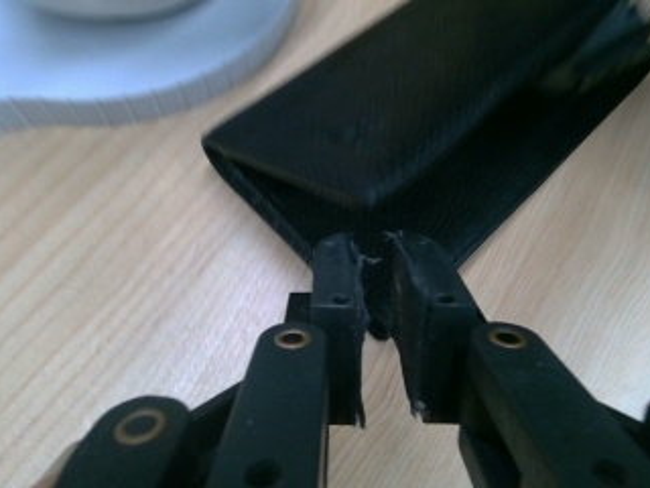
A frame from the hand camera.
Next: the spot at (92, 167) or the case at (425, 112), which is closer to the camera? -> the case at (425, 112)
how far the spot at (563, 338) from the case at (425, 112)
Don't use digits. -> nine centimetres
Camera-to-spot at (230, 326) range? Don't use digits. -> fifteen centimetres
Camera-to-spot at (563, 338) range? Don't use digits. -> sixteen centimetres
